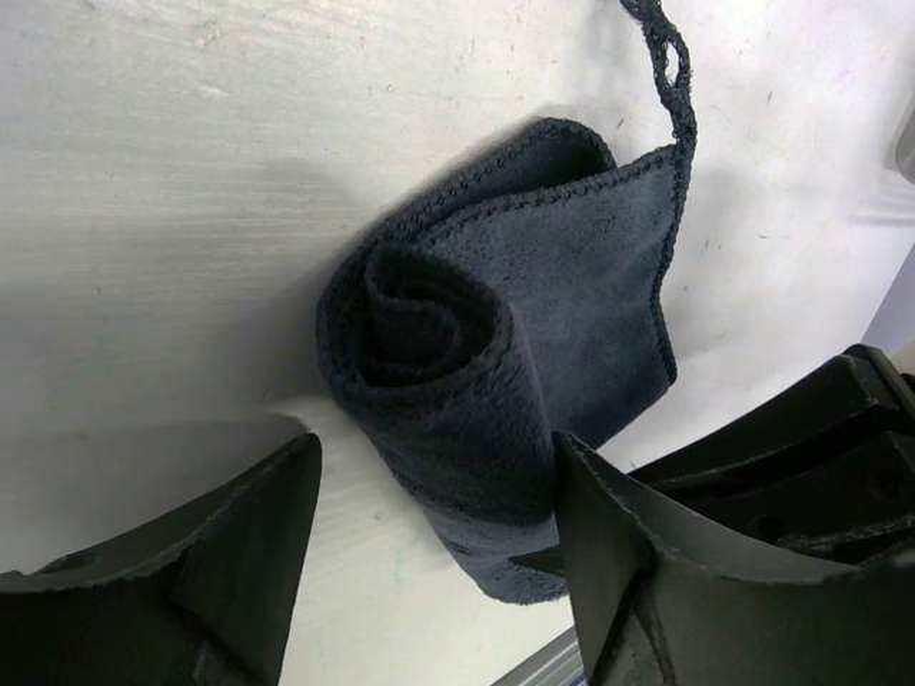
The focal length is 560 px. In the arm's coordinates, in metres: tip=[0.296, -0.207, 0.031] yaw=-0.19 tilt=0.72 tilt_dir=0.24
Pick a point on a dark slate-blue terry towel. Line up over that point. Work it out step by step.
Dark slate-blue terry towel: at (491, 322)
Spot straight below the gripper: (436, 439)
Offset right in the image ≈ 0.002 m
Offset up in the image ≈ 0.042 m
Image right, in the arm's axes = (cos(yaw), sin(yaw)) = (cos(-0.19), sin(-0.19)) = (0.982, -0.189)
Image up, in the arm's axes = (-sin(yaw), cos(yaw)) = (0.189, 0.982)
Move = offset right · image right + offset up · image up = 0.002 · (0.982, -0.189) + 0.042 · (0.189, 0.982) = (0.010, 0.041) m
Target = tip + move = (0.296, -0.207) + (0.010, 0.041) = (0.306, -0.166) m
Length of the move = √(0.010² + 0.041²) = 0.042 m
Lined up to begin with (within 0.02 m)? 0.042 ≥ 0.02, so no
